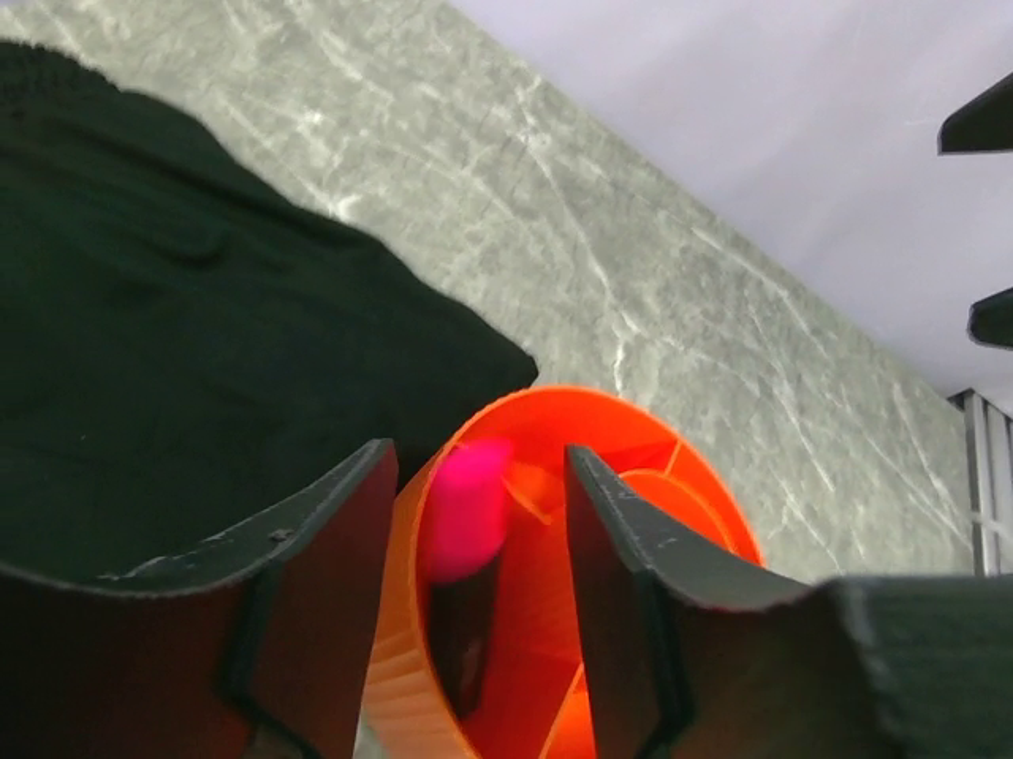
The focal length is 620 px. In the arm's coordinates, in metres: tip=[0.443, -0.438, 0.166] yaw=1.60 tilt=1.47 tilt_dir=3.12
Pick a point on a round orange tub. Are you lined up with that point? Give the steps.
Round orange tub: at (532, 715)
Spot straight below the gripper: (424, 516)
Gap right in the image ≈ 0.039 m
Gap up in the image ≈ -0.050 m
Image right, in the arm's axes = (cos(yaw), sin(yaw)) = (cos(1.60), sin(1.60)) = (-0.029, 1.000)
Image up, in the arm's axes = (-sin(yaw), cos(yaw)) = (-1.000, -0.029)
Move = gap right × image right + gap up × image up = 0.039 × (-0.029, 1.000) + (-0.050) × (-1.000, -0.029) = (0.049, 0.040) m
New position = tip + move = (0.443, -0.438) + (0.049, 0.040) = (0.492, -0.398) m
Distance to move = √(0.049² + 0.040²) = 0.063 m
Lined up (within 0.02 m)? 0.063 ≥ 0.02, so no
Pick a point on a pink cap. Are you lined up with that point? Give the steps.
Pink cap: at (466, 506)
Spot straight below the gripper: (424, 516)
Gap right in the image ≈ 0.011 m
Gap up in the image ≈ 0.004 m
Image right, in the arm's axes = (cos(yaw), sin(yaw)) = (cos(1.60), sin(1.60)) = (-0.029, 1.000)
Image up, in the arm's axes = (-sin(yaw), cos(yaw)) = (-1.000, -0.029)
Move = gap right × image right + gap up × image up = 0.011 × (-0.029, 1.000) + 0.004 × (-1.000, -0.029) = (-0.004, 0.011) m
New position = tip + move = (0.443, -0.438) + (-0.004, 0.011) = (0.439, -0.427) m
Distance to move = √((-0.004)² + 0.011²) = 0.012 m
Lined up (within 0.02 m)? 0.012 < 0.02, so yes
